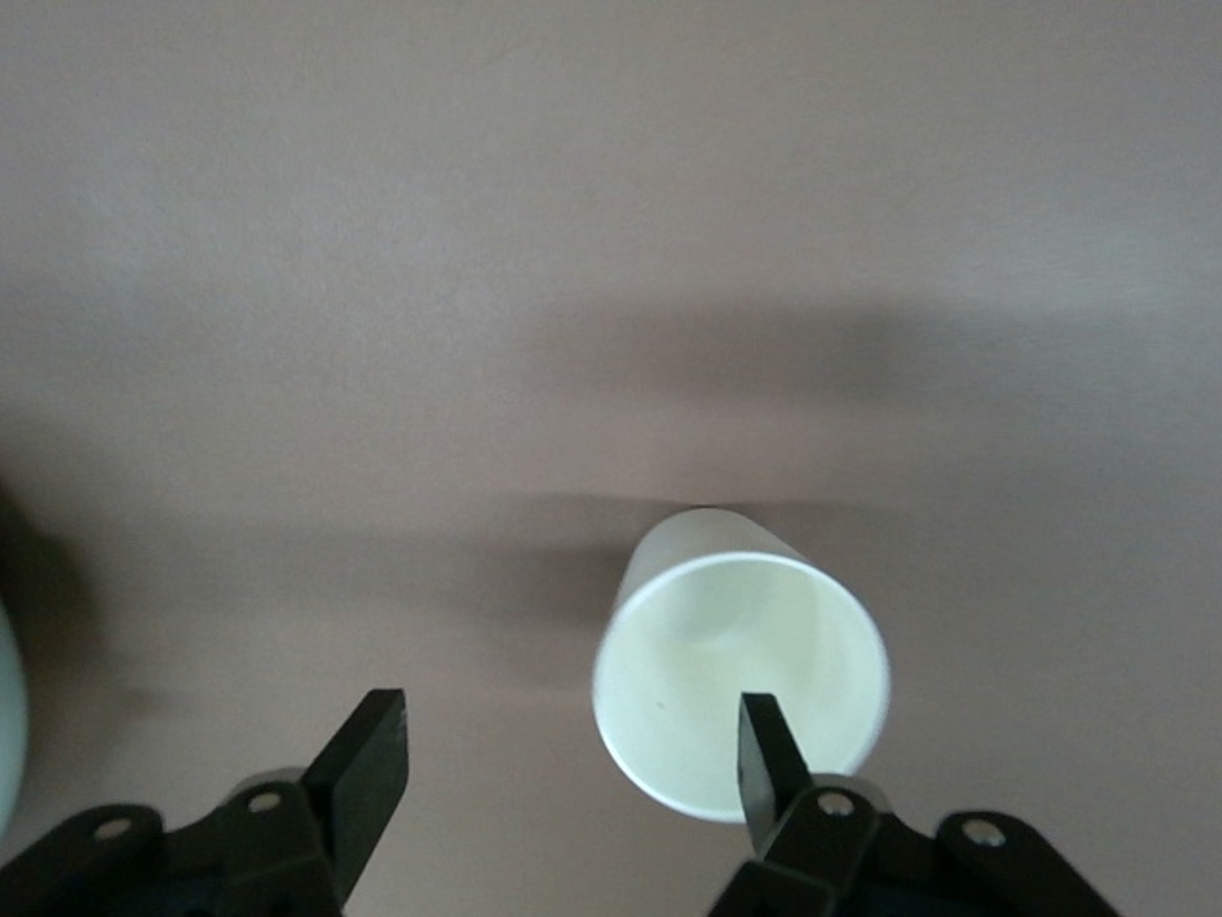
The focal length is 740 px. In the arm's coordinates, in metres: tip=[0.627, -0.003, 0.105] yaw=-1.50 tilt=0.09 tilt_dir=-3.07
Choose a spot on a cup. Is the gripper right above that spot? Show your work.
Cup: at (722, 612)
Where the gripper would land: (589, 582)
Error right in the image ≈ 0.049 m
Error up in the image ≈ -0.012 m
Image right, in the arm's axes = (cos(yaw), sin(yaw)) = (cos(-1.50), sin(-1.50)) = (0.071, -0.997)
Image up, in the arm's axes = (-sin(yaw), cos(yaw)) = (0.997, 0.071)
Move = error right * image right + error up * image up = 0.049 * (0.071, -0.997) + (-0.012) * (0.997, 0.071) = (-0.008, -0.050) m
Target = tip + move = (0.627, -0.003) + (-0.008, -0.050) = (0.619, -0.053) m
Distance to move = sqrt((-0.008)^2 + (-0.050)^2) = 0.051 m
Lined up (within 0.02 m)? 0.051 >= 0.02, so no
